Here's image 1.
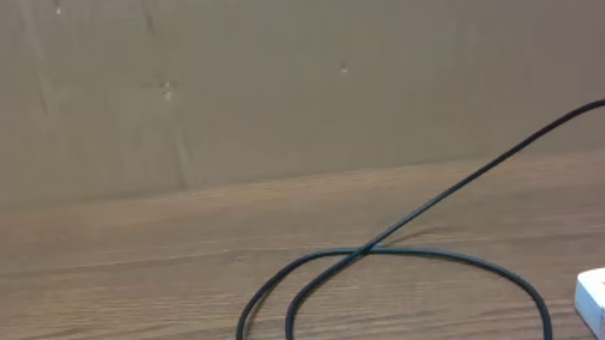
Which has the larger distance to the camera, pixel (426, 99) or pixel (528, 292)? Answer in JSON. {"result": "pixel (426, 99)"}
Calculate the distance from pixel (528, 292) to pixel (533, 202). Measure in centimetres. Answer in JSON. {"result_cm": 14.2}
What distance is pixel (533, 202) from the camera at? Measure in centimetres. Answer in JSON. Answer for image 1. {"result_cm": 52.8}
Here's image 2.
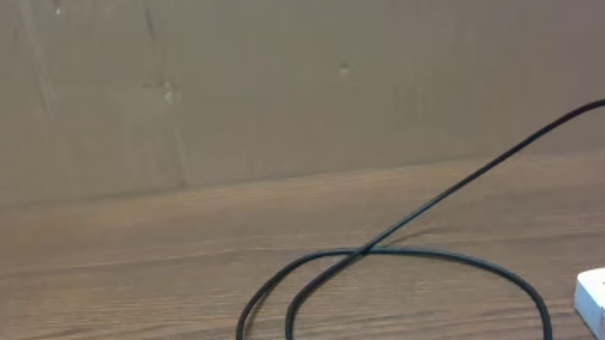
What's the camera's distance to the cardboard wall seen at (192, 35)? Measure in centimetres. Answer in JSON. {"result_cm": 58.8}
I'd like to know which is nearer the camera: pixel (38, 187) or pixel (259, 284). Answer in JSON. {"result": "pixel (259, 284)"}
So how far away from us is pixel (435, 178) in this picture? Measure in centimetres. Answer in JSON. {"result_cm": 59.6}
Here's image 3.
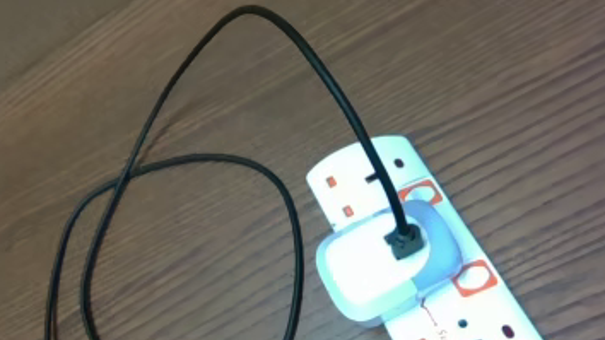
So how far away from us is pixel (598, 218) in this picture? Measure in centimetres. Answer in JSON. {"result_cm": 32.6}
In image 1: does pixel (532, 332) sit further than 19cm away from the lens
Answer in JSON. {"result": true}
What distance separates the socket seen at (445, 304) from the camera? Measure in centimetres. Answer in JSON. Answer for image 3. {"result_cm": 30.3}
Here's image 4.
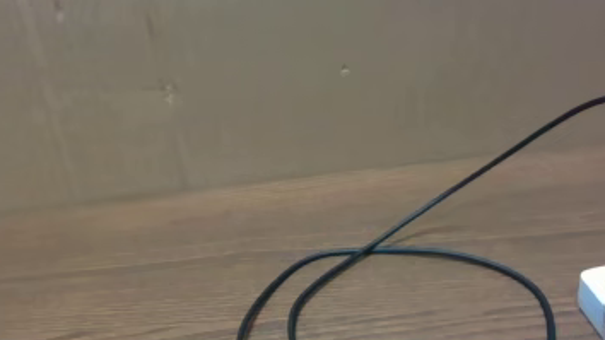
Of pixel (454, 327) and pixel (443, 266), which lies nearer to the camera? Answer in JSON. {"result": "pixel (454, 327)"}
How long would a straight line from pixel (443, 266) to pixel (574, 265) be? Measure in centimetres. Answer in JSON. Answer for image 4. {"result_cm": 9.0}
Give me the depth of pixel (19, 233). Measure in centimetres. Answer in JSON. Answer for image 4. {"result_cm": 61.1}
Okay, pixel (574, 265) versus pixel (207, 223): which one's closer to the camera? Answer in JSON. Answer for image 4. {"result": "pixel (574, 265)"}
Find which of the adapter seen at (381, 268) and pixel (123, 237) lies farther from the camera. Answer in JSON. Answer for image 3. {"result": "pixel (123, 237)"}
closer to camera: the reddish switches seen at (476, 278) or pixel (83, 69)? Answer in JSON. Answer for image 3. {"result": "reddish switches seen at (476, 278)"}
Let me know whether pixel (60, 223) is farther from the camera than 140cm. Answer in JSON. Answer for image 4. {"result": false}
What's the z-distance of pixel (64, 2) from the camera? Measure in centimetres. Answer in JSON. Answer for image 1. {"result_cm": 57.4}
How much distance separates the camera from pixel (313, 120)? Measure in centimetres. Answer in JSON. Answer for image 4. {"result_cm": 62.3}
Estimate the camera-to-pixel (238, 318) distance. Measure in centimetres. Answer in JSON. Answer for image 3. {"result_cm": 35.7}
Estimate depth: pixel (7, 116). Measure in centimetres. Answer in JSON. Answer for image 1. {"result_cm": 62.1}
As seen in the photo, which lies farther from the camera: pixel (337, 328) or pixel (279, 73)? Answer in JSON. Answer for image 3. {"result": "pixel (279, 73)"}
